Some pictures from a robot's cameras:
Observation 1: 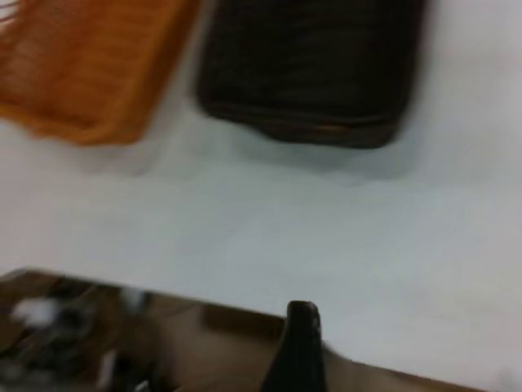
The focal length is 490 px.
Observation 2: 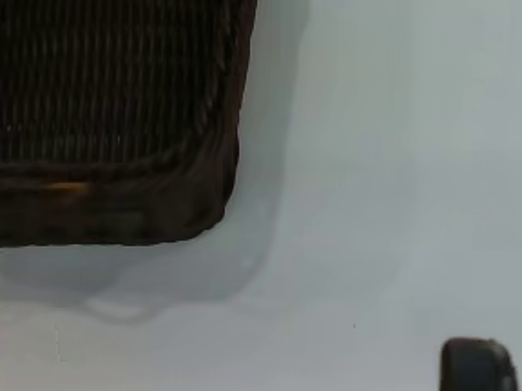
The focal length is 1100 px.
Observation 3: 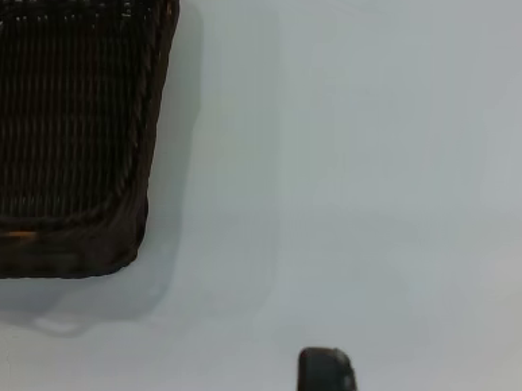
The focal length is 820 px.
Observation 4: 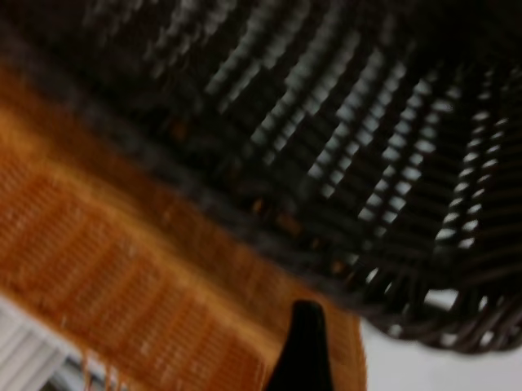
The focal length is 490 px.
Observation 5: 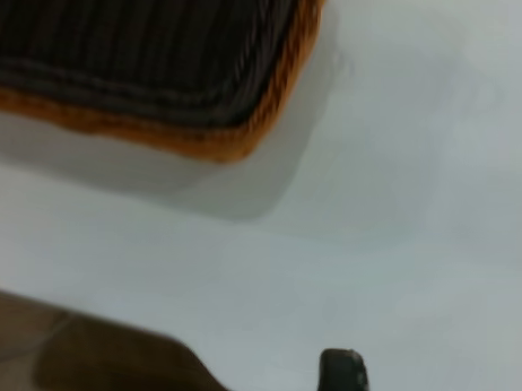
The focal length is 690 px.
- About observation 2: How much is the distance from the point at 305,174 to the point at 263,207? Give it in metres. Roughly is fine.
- Around 0.03 meters, point to point.
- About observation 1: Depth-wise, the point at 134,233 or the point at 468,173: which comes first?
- Looks like the point at 468,173.
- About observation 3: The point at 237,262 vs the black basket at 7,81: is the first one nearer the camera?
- Yes
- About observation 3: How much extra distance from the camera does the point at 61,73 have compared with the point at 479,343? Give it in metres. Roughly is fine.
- 0.11 meters behind.
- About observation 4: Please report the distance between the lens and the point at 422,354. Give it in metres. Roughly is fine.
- Somewhere near 0.35 meters.
